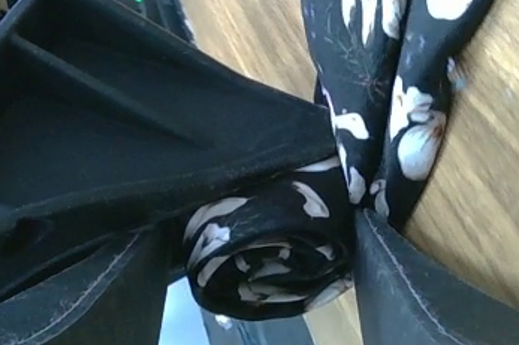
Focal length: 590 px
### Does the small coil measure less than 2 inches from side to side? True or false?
True.

